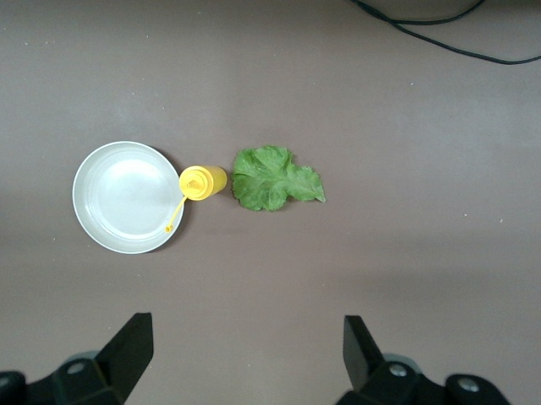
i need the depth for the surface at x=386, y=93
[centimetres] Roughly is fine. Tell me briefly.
Estimated at 55 centimetres.
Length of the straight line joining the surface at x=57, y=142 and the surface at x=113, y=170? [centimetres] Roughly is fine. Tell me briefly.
approx 12 centimetres
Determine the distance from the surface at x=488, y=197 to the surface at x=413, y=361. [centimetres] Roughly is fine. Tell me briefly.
Roughly 33 centimetres in a straight line.
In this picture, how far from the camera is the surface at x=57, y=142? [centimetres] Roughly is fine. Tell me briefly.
Somewhere near 59 centimetres.
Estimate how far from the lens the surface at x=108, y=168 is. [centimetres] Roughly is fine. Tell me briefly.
58 centimetres or so.
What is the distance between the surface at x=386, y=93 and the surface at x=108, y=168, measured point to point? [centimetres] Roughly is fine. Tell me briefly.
50 centimetres
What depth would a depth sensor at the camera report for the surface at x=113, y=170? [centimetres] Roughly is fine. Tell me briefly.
Approximately 58 centimetres.
